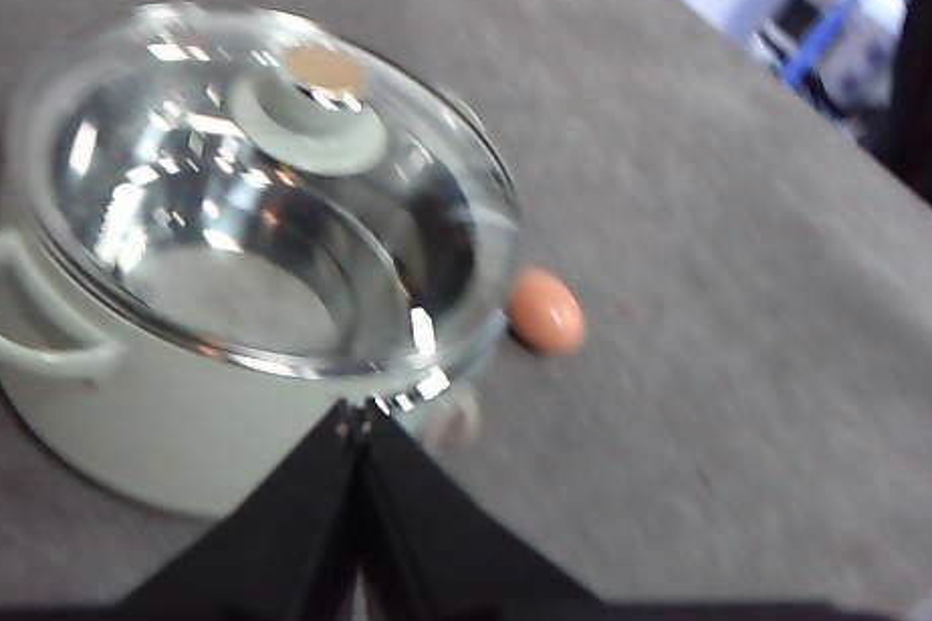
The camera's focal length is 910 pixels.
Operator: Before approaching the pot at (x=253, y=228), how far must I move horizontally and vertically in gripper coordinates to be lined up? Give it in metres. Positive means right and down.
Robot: (-0.059, 0.104)
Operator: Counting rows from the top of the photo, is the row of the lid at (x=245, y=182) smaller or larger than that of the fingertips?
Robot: smaller
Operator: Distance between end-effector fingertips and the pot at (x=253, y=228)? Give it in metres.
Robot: 0.401
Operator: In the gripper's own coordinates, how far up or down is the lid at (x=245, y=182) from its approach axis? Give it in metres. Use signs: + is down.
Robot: 0.073
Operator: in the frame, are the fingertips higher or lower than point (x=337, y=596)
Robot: higher
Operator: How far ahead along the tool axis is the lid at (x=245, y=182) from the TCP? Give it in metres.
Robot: 0.371
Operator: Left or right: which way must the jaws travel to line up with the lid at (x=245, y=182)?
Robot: left
